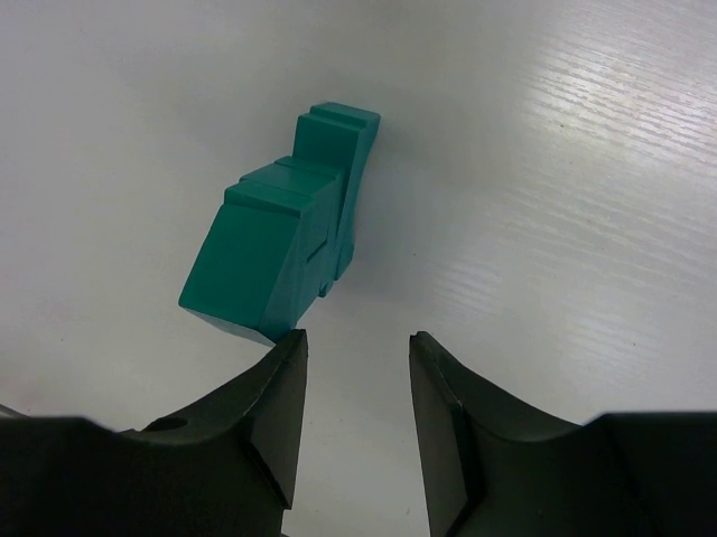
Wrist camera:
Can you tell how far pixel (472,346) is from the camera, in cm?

~23.1 cm

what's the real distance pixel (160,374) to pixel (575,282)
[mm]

~269 mm

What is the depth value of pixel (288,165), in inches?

~6.5 in

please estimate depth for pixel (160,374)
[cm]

~30.6 cm

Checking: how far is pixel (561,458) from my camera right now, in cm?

~4.4 cm

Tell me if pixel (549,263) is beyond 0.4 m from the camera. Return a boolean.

false

